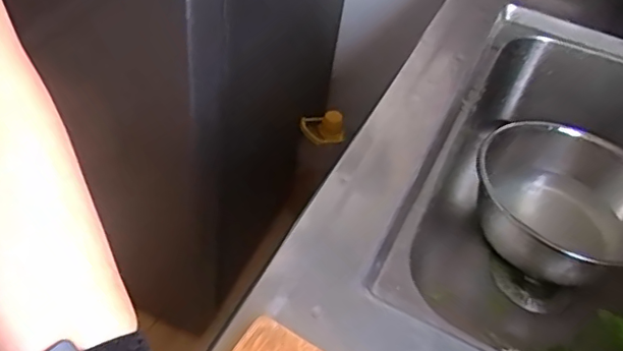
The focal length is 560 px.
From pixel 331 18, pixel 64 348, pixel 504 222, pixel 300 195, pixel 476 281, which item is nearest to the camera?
pixel 64 348

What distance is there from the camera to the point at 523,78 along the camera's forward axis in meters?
0.942

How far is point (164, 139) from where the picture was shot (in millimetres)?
764

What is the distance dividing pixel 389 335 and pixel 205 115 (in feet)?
1.848

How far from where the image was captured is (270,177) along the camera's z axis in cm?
149.2

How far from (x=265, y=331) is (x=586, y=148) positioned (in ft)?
2.208

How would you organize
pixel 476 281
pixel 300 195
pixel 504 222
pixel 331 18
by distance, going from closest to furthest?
pixel 504 222, pixel 476 281, pixel 331 18, pixel 300 195

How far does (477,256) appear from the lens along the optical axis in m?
0.864

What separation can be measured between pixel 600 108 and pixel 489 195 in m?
0.372

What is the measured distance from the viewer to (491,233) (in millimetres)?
807

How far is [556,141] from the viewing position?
91.7 centimetres

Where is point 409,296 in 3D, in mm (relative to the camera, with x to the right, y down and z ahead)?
(87, 108, 515)

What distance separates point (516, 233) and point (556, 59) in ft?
1.113

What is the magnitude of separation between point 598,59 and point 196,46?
0.616 meters

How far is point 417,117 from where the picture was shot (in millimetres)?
694

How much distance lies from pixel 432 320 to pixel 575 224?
0.536m

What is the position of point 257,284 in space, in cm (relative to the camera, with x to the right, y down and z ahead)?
(-4.6, 9.2, 47.6)

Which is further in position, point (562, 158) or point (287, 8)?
point (287, 8)

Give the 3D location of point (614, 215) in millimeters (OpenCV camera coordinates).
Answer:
(449, 59, 877)

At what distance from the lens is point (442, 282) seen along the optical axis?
0.935 metres

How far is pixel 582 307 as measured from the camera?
2.530 feet

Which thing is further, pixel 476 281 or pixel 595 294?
pixel 476 281

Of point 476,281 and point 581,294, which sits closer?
point 581,294
